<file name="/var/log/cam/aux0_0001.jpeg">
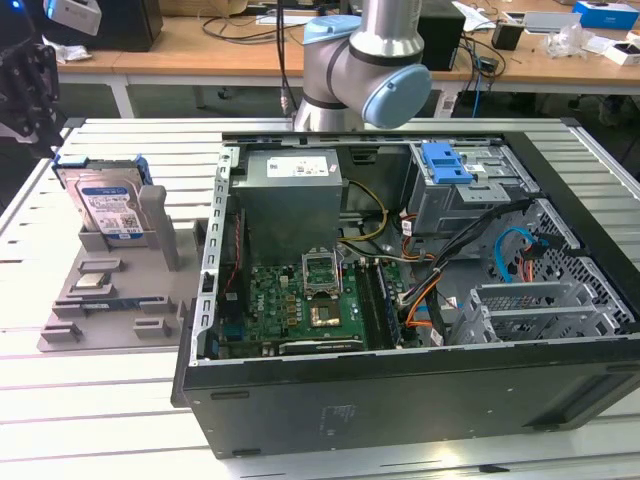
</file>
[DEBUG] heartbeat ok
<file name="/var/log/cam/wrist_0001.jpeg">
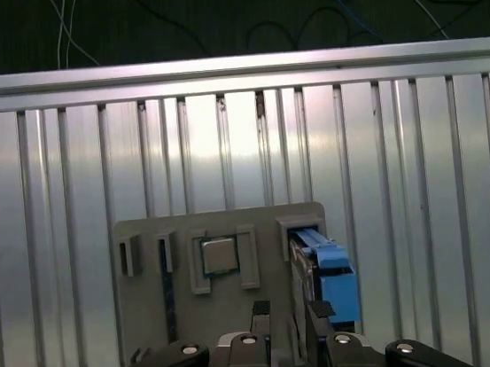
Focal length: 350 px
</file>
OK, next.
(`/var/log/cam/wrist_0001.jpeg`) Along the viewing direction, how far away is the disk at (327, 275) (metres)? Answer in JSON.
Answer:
{"value_m": 0.198}
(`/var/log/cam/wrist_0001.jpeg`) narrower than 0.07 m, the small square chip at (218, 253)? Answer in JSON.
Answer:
{"value": true}
